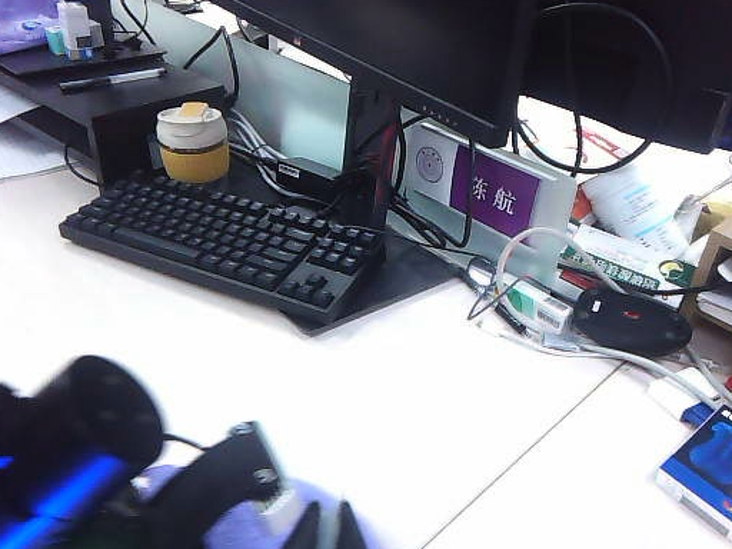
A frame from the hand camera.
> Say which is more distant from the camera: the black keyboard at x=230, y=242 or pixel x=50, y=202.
pixel x=50, y=202
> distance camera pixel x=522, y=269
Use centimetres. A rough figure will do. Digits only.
71
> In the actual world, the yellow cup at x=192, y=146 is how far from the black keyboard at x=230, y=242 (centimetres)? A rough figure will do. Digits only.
16
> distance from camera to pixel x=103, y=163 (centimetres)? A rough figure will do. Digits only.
83
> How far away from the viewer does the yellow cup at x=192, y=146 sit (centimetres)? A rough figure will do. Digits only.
80
